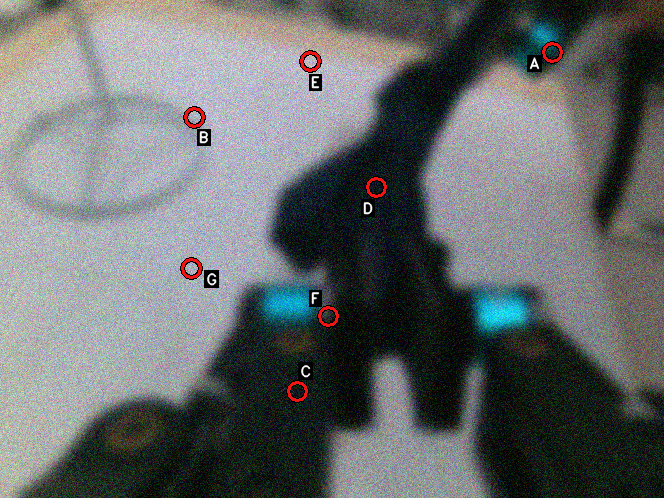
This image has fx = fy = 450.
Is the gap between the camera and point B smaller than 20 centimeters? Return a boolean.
false
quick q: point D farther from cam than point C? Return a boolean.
true
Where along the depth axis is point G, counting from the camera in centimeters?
Roughly 28.5 centimeters from the viewpoint.
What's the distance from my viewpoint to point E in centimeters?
46.4 centimeters or so.
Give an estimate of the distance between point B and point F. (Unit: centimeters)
About 35.0 centimeters, straight-line.
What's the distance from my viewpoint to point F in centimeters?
7.8 centimeters from the camera.
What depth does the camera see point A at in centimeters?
14.7 centimeters.
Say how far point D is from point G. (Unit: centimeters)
Close to 21.1 centimeters.
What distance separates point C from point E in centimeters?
45.8 centimeters or so.
